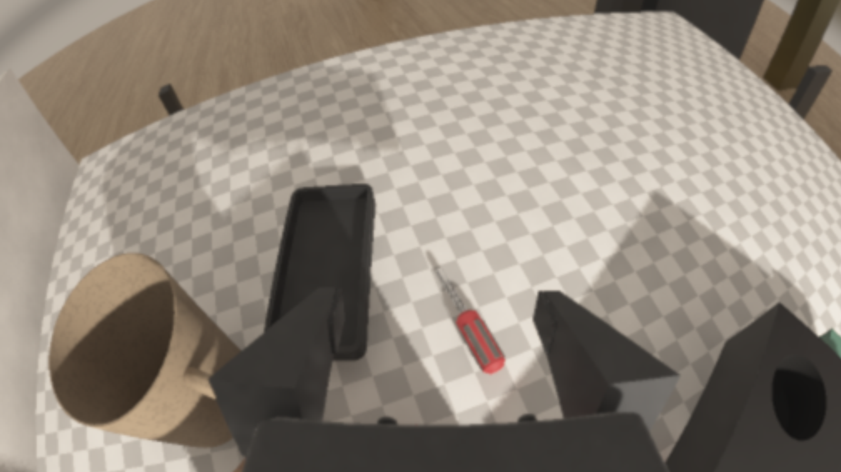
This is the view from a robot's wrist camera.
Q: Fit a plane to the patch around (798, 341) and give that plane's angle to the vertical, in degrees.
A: Approximately 90°.
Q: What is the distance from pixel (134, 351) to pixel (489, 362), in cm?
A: Approximately 23.0 cm.
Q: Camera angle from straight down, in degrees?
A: Approximately 35°.
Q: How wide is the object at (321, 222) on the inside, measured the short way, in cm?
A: Approximately 5.8 cm.
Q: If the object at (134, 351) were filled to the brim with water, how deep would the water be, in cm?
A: Approximately 10.1 cm.
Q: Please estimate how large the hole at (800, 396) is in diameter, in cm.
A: Approximately 5.2 cm.
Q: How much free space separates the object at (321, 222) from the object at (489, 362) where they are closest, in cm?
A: Approximately 4.6 cm.
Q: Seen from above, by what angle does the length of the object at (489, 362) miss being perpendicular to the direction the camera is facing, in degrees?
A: Approximately 65°.
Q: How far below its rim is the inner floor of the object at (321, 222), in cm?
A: Approximately 1.3 cm.
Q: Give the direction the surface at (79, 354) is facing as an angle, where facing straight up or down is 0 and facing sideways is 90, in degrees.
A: Approximately 87°.
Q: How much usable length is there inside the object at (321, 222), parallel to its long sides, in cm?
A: Approximately 12.7 cm.
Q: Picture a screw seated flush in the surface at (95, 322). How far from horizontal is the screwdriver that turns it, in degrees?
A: Approximately 3°.
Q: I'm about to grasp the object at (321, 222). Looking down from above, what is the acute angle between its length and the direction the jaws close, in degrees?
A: Approximately 90°.
